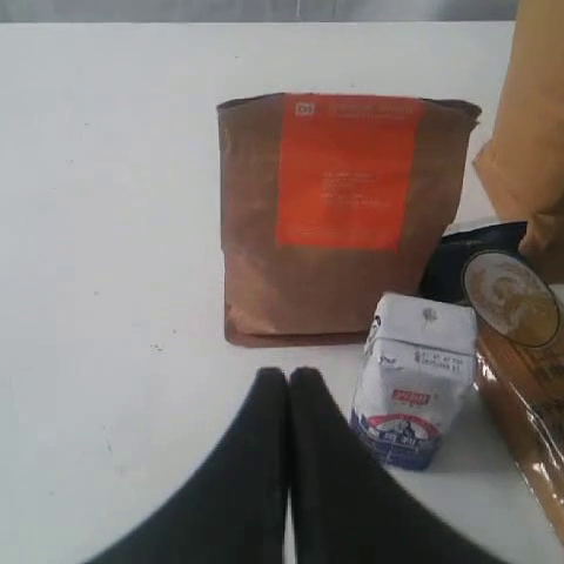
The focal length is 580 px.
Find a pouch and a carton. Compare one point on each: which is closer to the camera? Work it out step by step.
Pouch: at (341, 213), depth ≈ 29.7 cm
Carton: at (415, 382), depth ≈ 25.5 cm
Comparison: 25.5 < 29.7
Answer: carton
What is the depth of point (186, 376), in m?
0.355
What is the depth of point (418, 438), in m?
0.290
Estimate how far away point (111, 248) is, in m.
0.428
